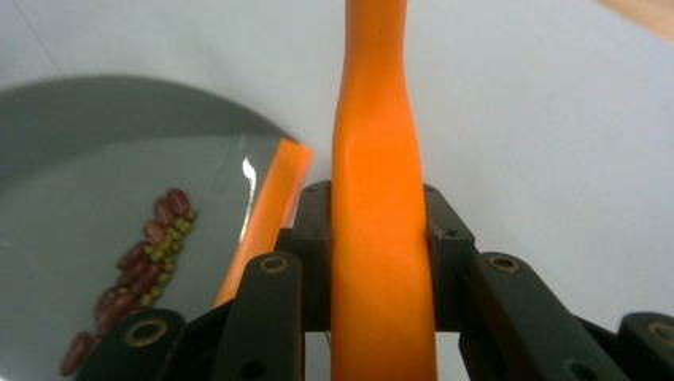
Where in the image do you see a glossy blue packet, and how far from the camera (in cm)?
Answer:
This photo doesn't show any glossy blue packet.
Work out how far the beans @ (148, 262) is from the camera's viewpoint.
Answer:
15.4 cm
